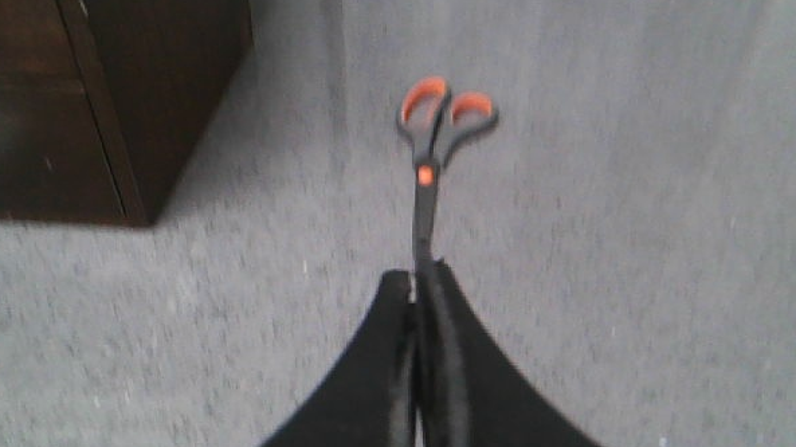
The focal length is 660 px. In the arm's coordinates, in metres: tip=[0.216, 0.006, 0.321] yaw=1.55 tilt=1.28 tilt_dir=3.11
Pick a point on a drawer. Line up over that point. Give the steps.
Drawer: pixel (26, 39)
Going straight down, the gripper lands: below the picture
Error right in the picture: about -0.190 m
Error up in the picture: about 0.217 m
Picture right, in the arm's axes = (cos(yaw), sin(yaw)) = (cos(1.55), sin(1.55)) = (0.021, 1.000)
Picture up, in the arm's axes = (-sin(yaw), cos(yaw)) = (-1.000, 0.021)
Move = error right * picture right + error up * picture up = -0.190 * (0.021, 1.000) + 0.217 * (-1.000, 0.021) = (-0.221, -0.185) m
New position = tip + move = (0.216, 0.006) + (-0.221, -0.185) = (-0.005, -0.179) m
Distance to move = sqrt((-0.221)^2 + (-0.185)^2) = 0.288 m
Lined up to begin with (within 0.02 m)? 0.288 >= 0.02, so no
